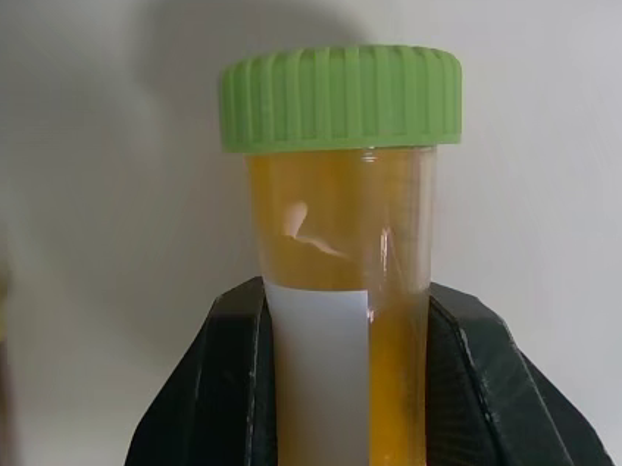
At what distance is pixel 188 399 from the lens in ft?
0.218

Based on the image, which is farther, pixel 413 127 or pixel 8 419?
pixel 8 419

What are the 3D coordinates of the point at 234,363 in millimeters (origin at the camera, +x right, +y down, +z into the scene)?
(-9, 16, 70)

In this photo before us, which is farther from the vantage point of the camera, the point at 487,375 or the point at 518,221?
the point at 518,221

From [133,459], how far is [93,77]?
0.065m

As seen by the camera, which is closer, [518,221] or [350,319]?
[350,319]

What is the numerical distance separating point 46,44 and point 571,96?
8.8 cm

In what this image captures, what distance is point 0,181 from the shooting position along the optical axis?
0.101 metres

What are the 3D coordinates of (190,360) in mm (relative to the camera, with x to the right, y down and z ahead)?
(-15, 16, 71)

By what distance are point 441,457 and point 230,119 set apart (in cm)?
5.3

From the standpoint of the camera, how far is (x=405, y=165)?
0.076 meters

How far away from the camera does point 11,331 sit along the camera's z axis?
4.14 inches

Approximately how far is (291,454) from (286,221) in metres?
0.034

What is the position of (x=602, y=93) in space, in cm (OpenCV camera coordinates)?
(4.8, -2.3, 9.9)

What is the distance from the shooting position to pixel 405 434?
82 mm

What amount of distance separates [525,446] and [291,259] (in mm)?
36

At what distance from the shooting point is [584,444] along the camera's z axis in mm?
62

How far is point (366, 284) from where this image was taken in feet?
0.252

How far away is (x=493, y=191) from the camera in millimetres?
100

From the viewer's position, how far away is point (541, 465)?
0.196ft

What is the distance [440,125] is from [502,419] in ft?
0.120
